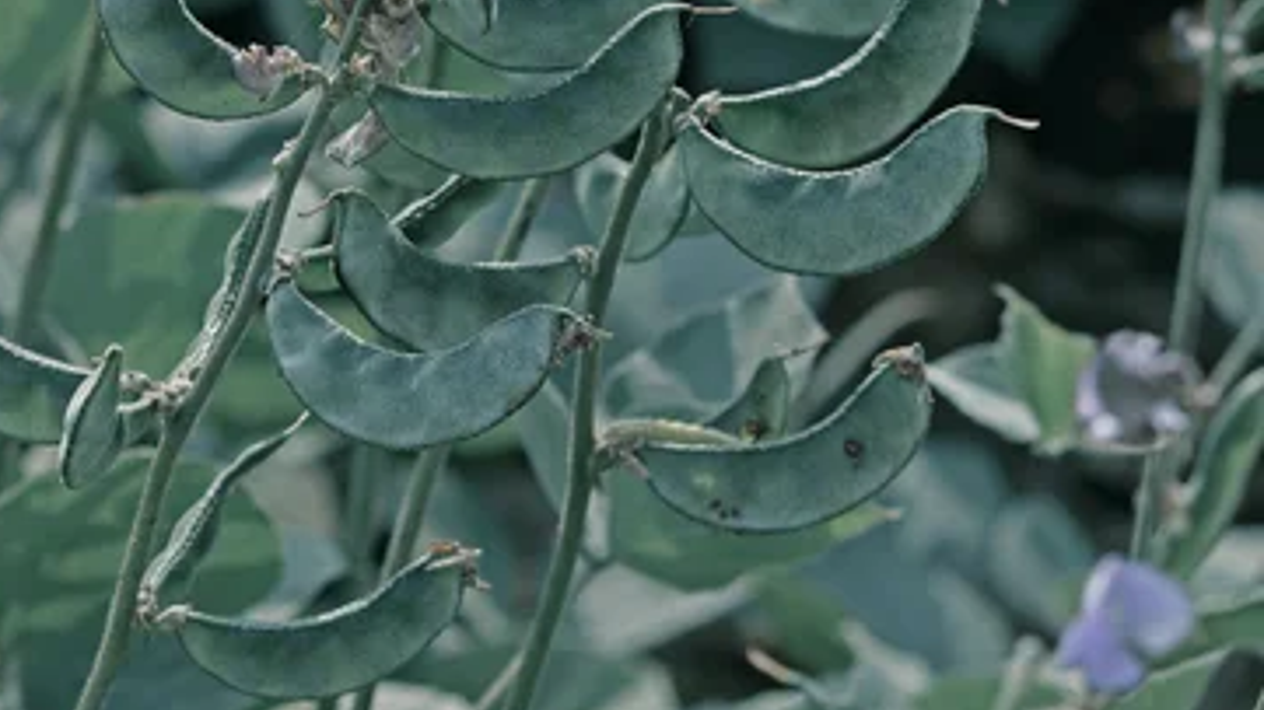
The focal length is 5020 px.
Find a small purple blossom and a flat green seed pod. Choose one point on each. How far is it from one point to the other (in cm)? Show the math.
Small purple blossom: at (1125, 624), depth ≈ 83.9 cm
Flat green seed pod: at (842, 197), depth ≈ 88.1 cm
Difference in the image plane ≈ 8.2 cm
Depth difference = 88.1 - 83.9 = 4.2 cm
Straight-line distance = √(difference in the image plane² + depth difference²) = √(8.2² + 4.2²) = 9.2 cm
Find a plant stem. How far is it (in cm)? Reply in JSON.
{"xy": [1202, 166], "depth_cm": 115.4}
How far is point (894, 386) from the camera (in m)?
0.900
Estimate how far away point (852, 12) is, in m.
0.945
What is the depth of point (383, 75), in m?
0.859
